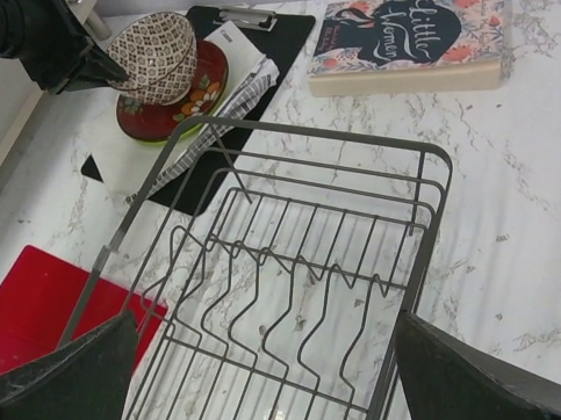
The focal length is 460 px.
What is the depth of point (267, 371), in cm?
42.1
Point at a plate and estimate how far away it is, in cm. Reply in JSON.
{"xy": [148, 122], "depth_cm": 56.9}
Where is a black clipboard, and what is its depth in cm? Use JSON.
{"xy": [279, 40], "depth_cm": 58.5}
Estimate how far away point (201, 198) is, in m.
0.520
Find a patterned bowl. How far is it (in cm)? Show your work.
Location: (155, 49)
Edges: (152, 14), (152, 103)
Span in the image = 103 - 14 = 89 px
Real span ≈ 10.2 cm
Distance from the camera = focal length · real span / span in the image = 460 · 10.2 / 89 = 52.7 cm
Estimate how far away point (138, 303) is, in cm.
49.2
